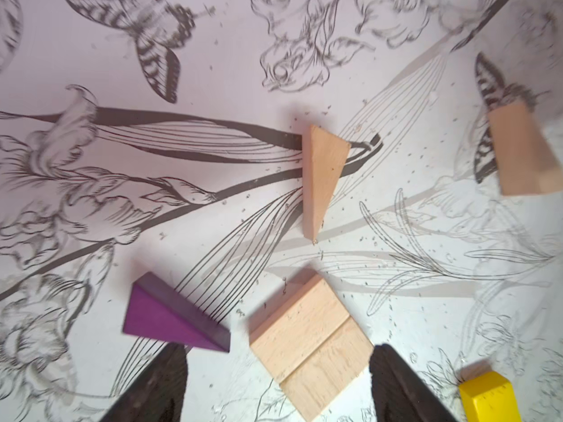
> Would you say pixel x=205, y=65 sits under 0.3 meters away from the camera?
Yes.
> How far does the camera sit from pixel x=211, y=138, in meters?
0.197 meters.
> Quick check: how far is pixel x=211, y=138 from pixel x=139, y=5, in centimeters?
9.4 centimeters.
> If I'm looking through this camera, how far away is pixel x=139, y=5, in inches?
7.5 inches.
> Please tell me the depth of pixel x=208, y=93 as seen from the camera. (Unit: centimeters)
19.6 centimeters.
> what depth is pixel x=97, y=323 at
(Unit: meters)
0.189 meters.
